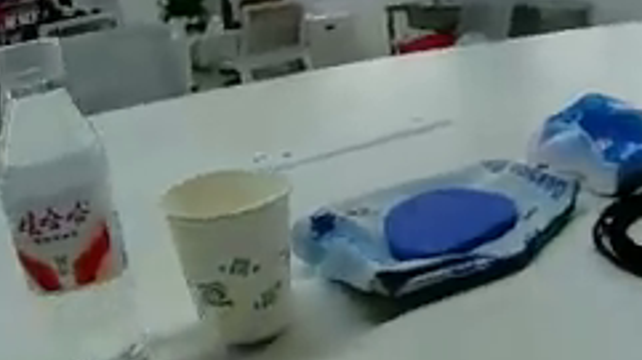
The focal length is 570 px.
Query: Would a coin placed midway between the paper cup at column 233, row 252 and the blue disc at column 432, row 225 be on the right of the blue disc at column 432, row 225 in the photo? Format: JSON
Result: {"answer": "no"}
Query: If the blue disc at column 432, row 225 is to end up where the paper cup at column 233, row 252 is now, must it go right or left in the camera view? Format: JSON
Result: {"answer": "left"}
